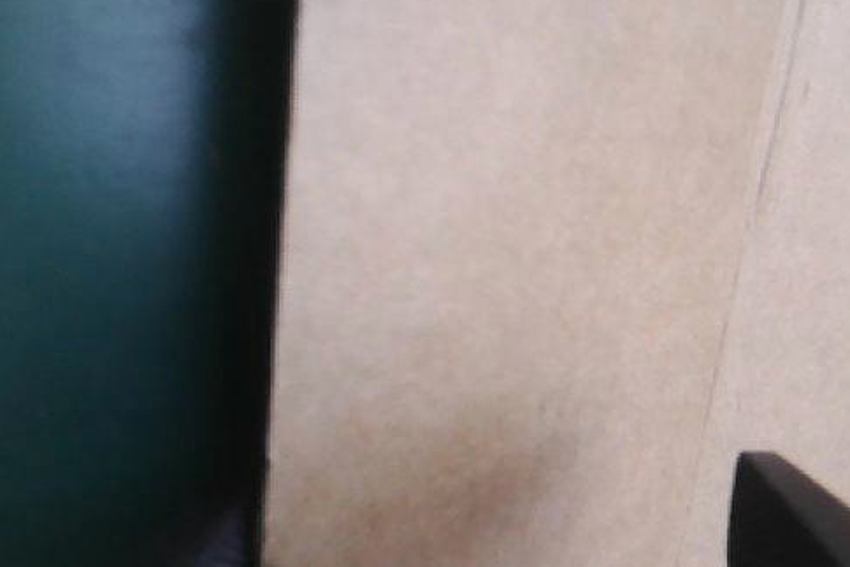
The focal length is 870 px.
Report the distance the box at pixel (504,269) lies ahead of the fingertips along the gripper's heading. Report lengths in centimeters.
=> 1.2 cm.
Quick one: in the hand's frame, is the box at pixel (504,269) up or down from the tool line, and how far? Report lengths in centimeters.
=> Up: 3.3 cm.
